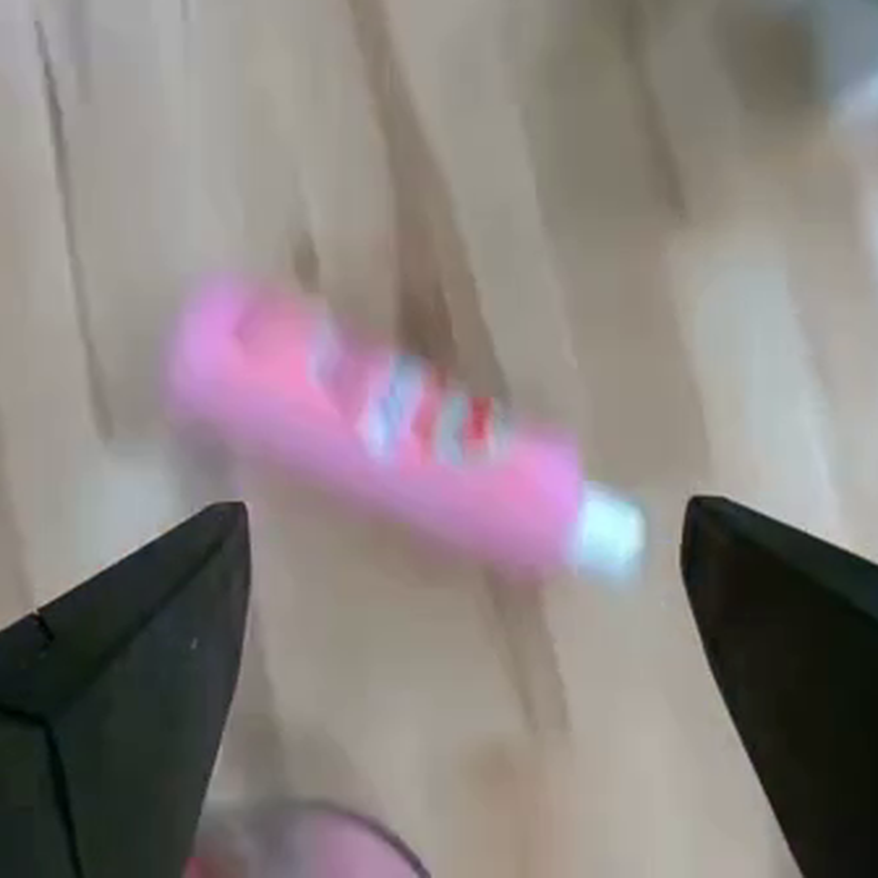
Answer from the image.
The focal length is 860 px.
To bring the tool in line with the pink squeeze bottle located at [369, 448], nudge it left.
Along where the gripper points, the separation between its tips and the pink squeeze bottle located at [369, 448] is 143 millimetres.
